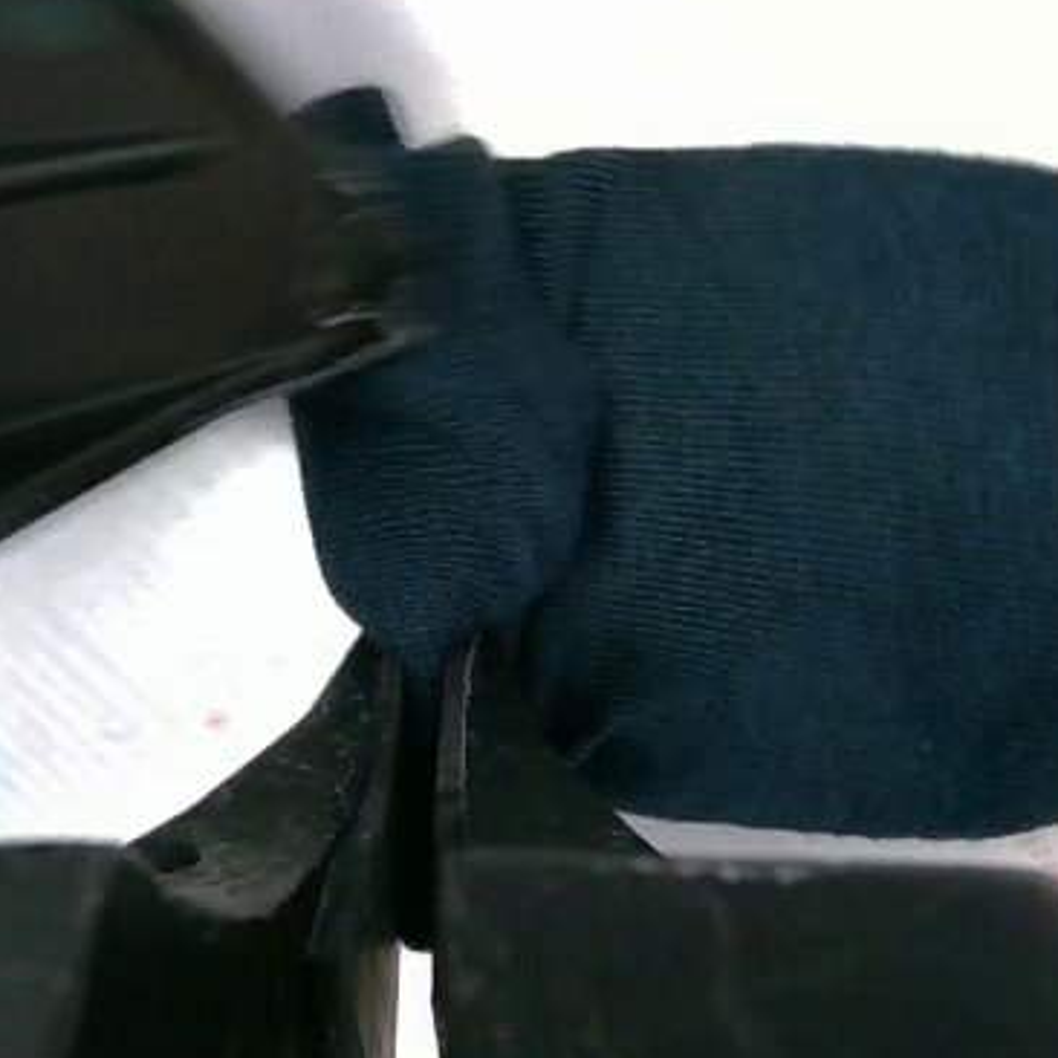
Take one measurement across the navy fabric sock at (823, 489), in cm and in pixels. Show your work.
Actual size ~ 8.4 cm
Opposite edges: (787, 824), (860, 152)
Apparent size = sqrt((860 - 787)**2 + (824 - 152)**2) = 676 px
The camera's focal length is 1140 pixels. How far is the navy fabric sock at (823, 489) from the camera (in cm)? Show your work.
Depth = focal length * actual size / apparent size = 1140 * 8.4 / 676 = 14.2 cm
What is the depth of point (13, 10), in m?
0.08
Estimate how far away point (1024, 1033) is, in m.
0.03
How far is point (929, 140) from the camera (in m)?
0.14
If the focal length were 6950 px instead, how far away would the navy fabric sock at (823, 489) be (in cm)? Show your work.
Depth = focal length * actual size / apparent size = 6950 * 8.4 / 676 = 86.4 cm
